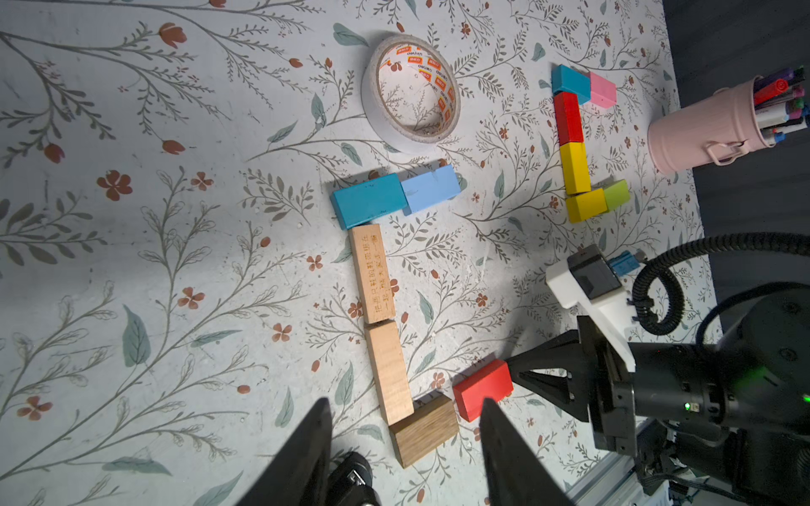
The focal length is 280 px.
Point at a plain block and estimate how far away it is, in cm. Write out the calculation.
Pixel: (372, 199)
Edges: (335, 212), (401, 188)
Size in the image = √((401 − 335)² + (212 − 188)²) = 70 px
Physical size ≈ 6.1 cm
Distance from the camera = focal length × physical size / size in the image = 280 × 6.1 / 70 = 24.4 cm
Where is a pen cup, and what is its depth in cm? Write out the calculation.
Pixel: (710, 132)
Edges: (700, 101), (722, 165)
Size in the image = √((722 − 700)² + (165 − 101)²) = 68 px
Physical size ≈ 9.4 cm
Distance from the camera = focal length × physical size / size in the image = 280 × 9.4 / 68 = 38.7 cm
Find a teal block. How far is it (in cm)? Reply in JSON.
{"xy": [569, 81], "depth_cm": 36.2}
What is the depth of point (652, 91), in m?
0.485
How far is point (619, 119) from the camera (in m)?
0.435
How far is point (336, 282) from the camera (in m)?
0.231
